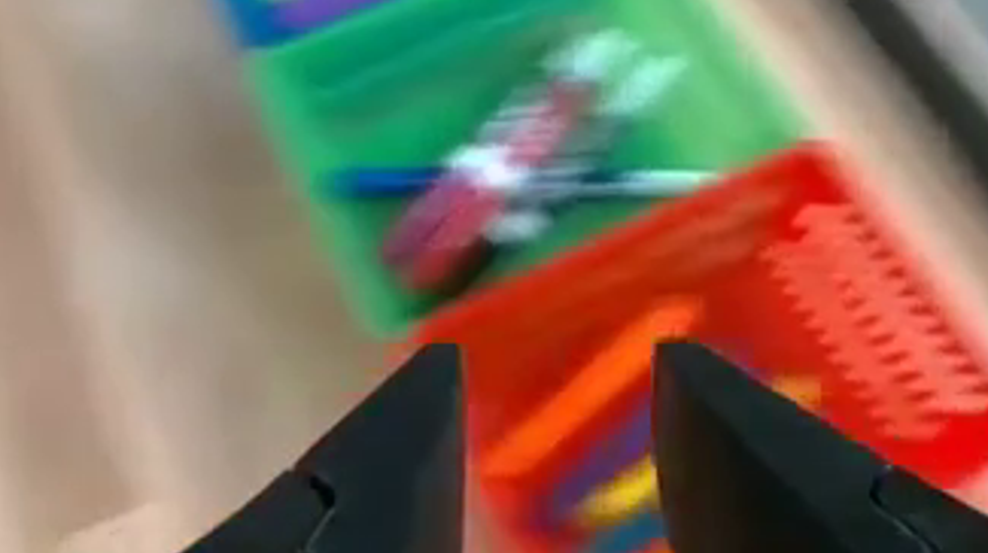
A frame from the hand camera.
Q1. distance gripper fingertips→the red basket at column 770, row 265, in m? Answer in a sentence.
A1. From the fingertips, the distance to the red basket comes to 0.261 m.

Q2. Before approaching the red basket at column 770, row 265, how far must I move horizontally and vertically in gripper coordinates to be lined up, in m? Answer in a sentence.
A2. The in-plane displacement from the gripper axis to the red basket at column 770, row 265 amounts to 0.093 m right and 0.085 m down.

